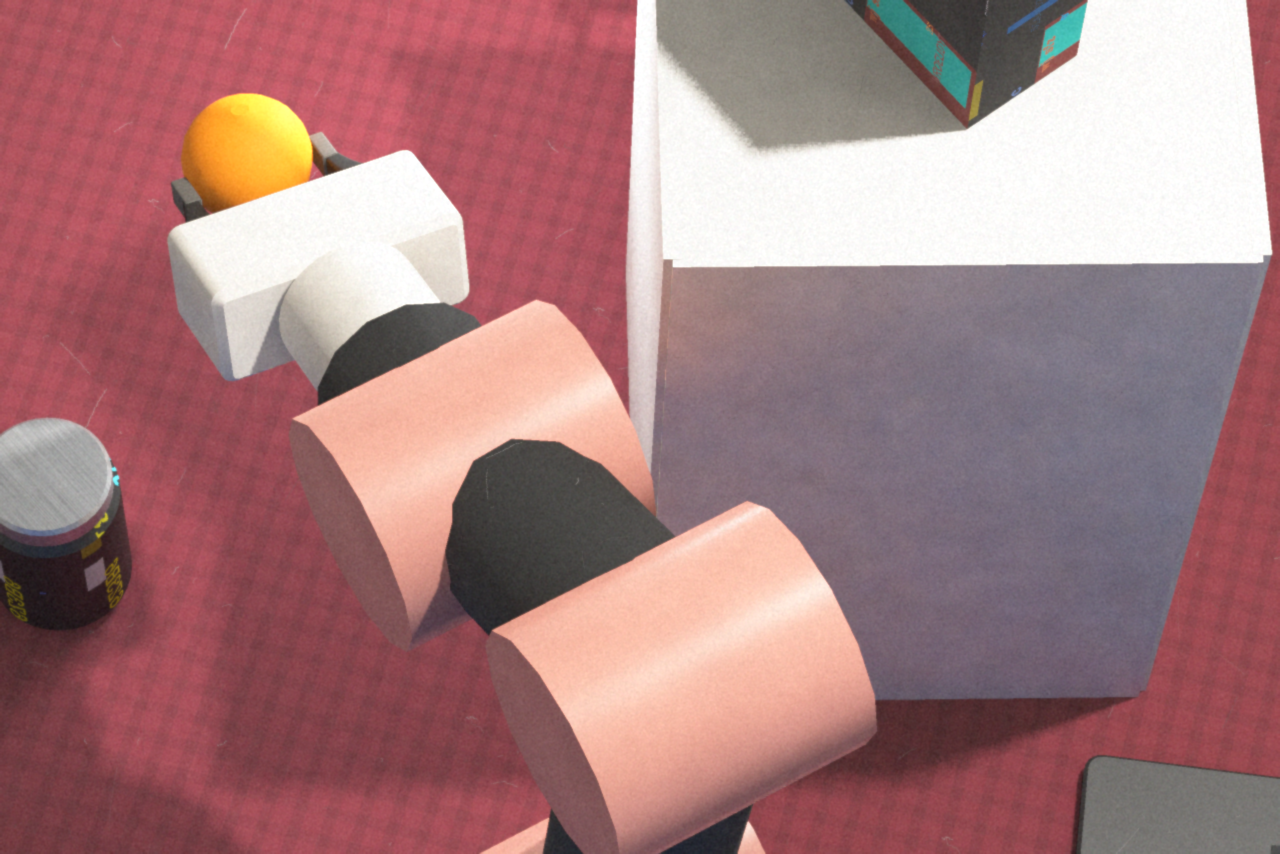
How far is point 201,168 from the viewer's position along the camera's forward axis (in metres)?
2.09

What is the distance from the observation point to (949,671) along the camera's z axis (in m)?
2.29

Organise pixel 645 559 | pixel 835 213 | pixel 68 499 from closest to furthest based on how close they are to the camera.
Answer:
1. pixel 645 559
2. pixel 835 213
3. pixel 68 499

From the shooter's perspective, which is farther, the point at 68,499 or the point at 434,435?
the point at 68,499

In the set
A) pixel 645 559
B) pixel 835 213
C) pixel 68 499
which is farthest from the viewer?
pixel 68 499

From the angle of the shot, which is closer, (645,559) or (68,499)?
(645,559)

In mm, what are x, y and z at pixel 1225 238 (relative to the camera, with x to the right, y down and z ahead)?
(247, -80, 1950)

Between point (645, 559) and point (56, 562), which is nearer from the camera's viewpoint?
point (645, 559)

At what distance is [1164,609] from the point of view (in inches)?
88.43

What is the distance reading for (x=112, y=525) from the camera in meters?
2.26

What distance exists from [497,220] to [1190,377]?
531 mm

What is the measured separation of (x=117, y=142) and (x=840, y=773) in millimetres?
525

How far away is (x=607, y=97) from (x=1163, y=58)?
21.72 inches

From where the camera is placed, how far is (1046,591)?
2217mm

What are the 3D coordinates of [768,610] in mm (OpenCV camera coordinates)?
(50, 71, 1788)

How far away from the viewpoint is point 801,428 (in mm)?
2065

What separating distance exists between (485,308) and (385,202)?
38.2cm

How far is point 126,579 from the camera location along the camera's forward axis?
7.633 feet

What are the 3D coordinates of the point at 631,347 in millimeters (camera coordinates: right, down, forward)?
(-4, -41, 2358)

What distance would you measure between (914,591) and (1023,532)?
0.252 feet

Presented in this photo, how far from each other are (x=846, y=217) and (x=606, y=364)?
1.555 ft

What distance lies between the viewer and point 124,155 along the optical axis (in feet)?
8.08

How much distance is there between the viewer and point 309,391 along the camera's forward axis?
2397mm
